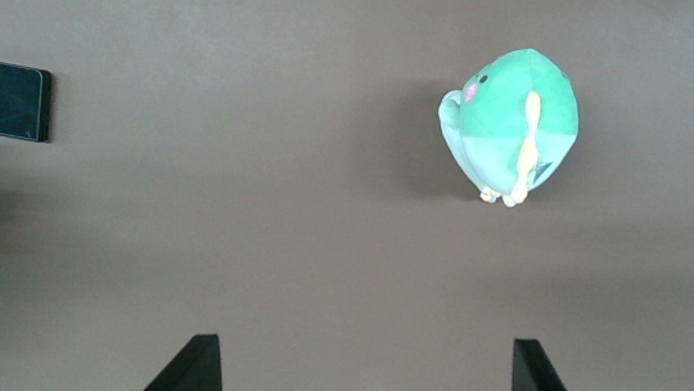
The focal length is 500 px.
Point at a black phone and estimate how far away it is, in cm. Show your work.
Pixel: (19, 89)
Edge pixels: (16, 138), (21, 66)
Size in the image = √((21 - 16)² + (138 - 66)²) = 72 px
True size ≈ 8.5 cm
Distance = focal length × true size / size in the image = 500 × 8.5 / 72 = 59.0 cm
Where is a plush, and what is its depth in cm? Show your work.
Pixel: (510, 122)
Edge pixels: (480, 71), (549, 176)
Size in the image = √((549 - 480)² + (176 - 71)²) = 126 px
True size ≈ 10.9 cm
Distance = focal length × true size / size in the image = 500 × 10.9 / 126 = 43.3 cm
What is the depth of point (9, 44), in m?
0.58
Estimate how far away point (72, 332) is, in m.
0.62
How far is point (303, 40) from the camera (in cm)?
57.4
